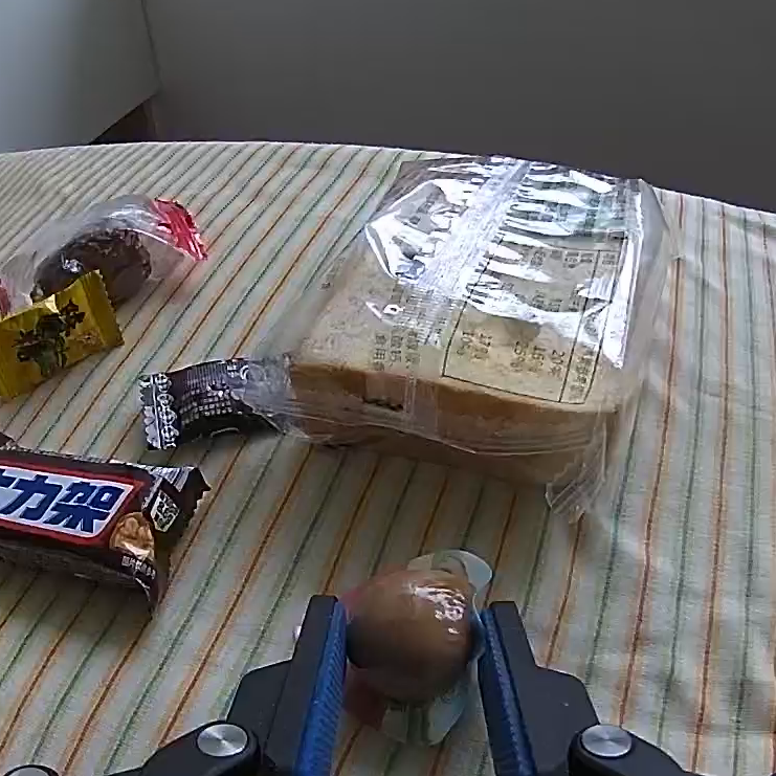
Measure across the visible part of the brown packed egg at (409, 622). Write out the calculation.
Actual span ≈ 2.6 cm
Edges: (405, 567), (416, 703)
Apparent span = √((416 − 405)² + (703 − 567)²) = 136 px
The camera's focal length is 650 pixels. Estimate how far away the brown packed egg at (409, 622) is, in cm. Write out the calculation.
Distance = focal length × actual span ÷ apparent span = 650 × 2.6 ÷ 136 = 12.4 cm
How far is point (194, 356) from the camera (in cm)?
19.3
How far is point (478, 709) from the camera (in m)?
0.126
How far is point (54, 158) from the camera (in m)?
0.294
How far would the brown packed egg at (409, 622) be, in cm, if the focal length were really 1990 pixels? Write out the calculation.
Distance = focal length × actual span ÷ apparent span = 1990 × 2.6 ÷ 136 = 38.0 cm
